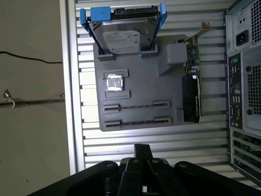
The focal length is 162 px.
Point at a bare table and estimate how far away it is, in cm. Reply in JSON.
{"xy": [143, 134], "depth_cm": 37.5}
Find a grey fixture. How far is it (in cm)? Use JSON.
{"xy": [138, 94], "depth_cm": 36.5}
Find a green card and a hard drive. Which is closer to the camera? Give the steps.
Green card: pixel (191, 81), depth ≈ 29.7 cm
Hard drive: pixel (120, 32), depth ≈ 25.0 cm
Comparison: 25.0 < 29.7
Closer to the camera: hard drive
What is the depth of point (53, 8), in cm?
115.6
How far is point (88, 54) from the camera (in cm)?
37.3
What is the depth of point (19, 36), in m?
1.170
